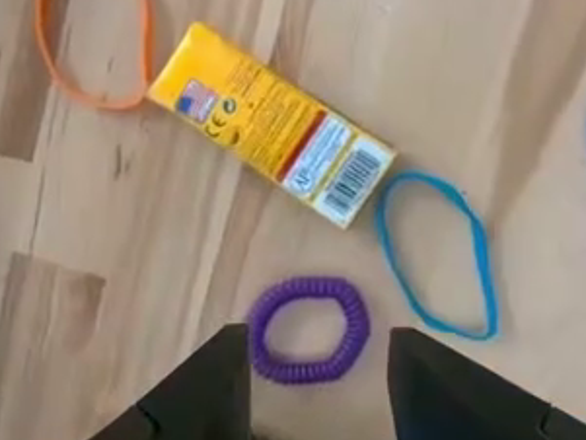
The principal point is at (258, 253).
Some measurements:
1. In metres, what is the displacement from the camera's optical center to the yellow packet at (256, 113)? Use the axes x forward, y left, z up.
(0.246, 0.000, 0.054)
